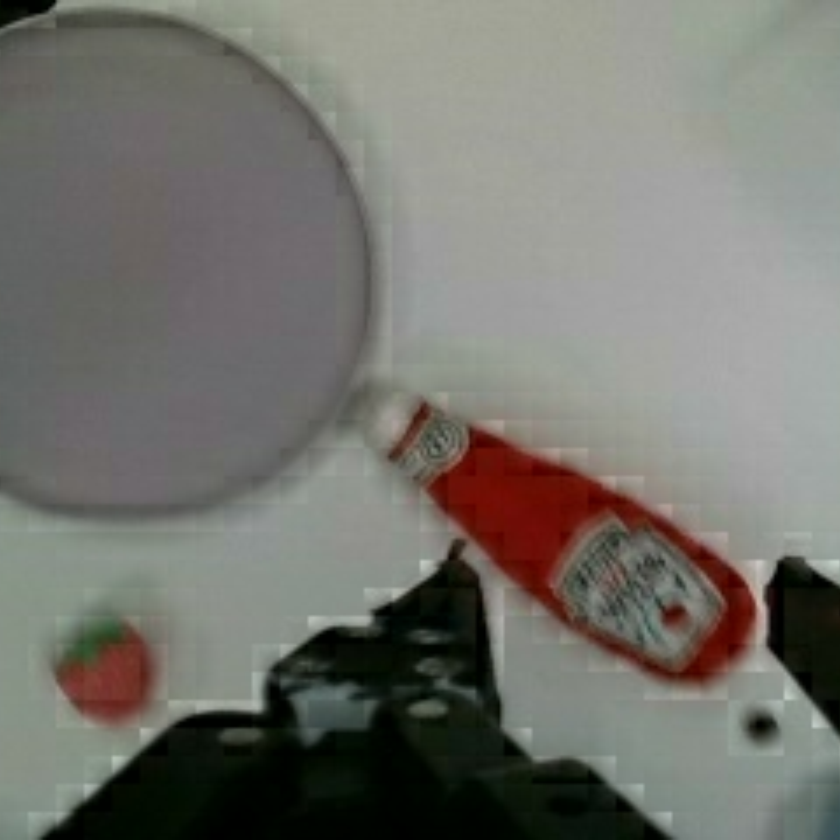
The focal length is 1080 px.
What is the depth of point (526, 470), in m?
0.504
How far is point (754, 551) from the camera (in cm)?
52.8
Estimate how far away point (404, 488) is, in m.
0.538
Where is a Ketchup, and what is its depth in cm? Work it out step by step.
Pixel: (565, 540)
Endpoints: (539, 600), (604, 488)
Span in pixels = √((604 − 539)² + (600 − 488)²) = 129 px
Physical span ≈ 6.0 cm
Distance = focal length × physical span ÷ span in pixels = 1080 × 6.0 ÷ 129 = 50.2 cm
